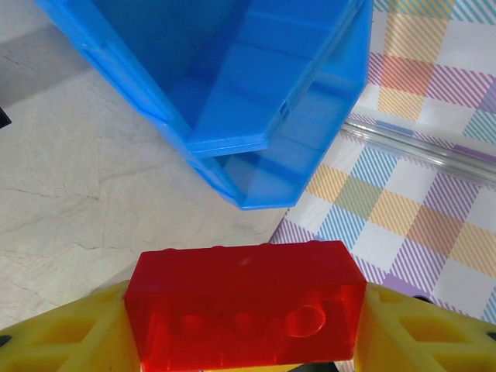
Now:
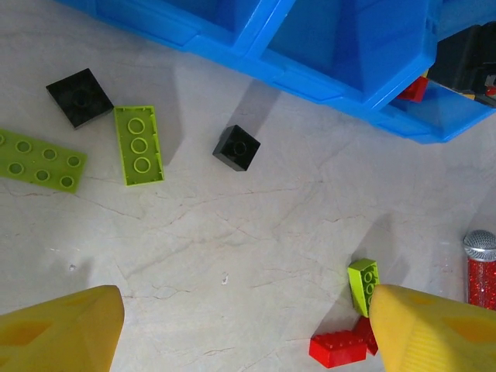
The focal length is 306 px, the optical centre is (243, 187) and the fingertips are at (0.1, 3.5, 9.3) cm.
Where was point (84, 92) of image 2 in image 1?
out of view
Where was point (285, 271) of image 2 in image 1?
out of view
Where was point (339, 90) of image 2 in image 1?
[167, 114]
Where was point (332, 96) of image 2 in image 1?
[156, 115]
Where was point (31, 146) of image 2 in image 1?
out of view
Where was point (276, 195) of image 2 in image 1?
[12, 197]
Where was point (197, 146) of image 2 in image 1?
out of view
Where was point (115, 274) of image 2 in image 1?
out of view
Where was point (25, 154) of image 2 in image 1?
out of view
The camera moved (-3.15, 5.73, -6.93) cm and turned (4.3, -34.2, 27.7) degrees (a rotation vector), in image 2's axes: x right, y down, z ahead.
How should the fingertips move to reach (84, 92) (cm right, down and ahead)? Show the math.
Same point in image 1: out of view, so can't triangulate
Depth by eye: about 21.8 cm
Right of the camera: about -11.5 cm
Down from the camera: about -6.9 cm
From the fingertips = (right, down, depth) - fingertips = (-11.5, -6.9, 21.8) - (0.1, 3.5, 9.3) = (-11.6, -10.4, 12.5) cm
Is that point where the fingertips would close? no
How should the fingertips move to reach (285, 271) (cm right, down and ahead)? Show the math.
Same point in image 1: out of view, so can't triangulate
Depth by eye: about 34.0 cm
Right of the camera: about 4.7 cm
Down from the camera: about 9.5 cm
From the fingertips = (right, down, depth) - fingertips = (4.7, 9.5, 34.0) - (0.1, 3.5, 9.3) = (4.6, 6.0, 24.7) cm
Is that point where the fingertips would close? no
